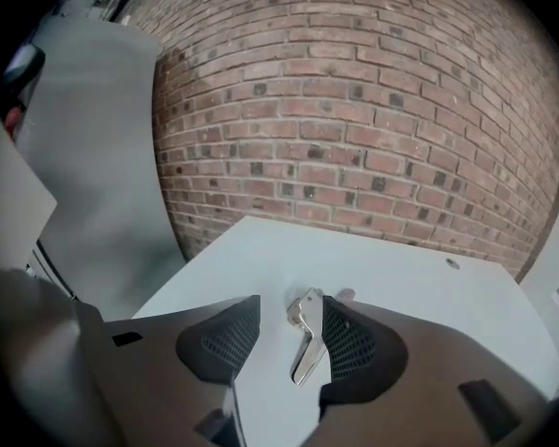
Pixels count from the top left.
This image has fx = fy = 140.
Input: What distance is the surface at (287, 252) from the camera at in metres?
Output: 0.342
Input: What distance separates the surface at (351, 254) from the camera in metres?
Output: 0.335
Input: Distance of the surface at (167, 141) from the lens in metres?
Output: 0.475
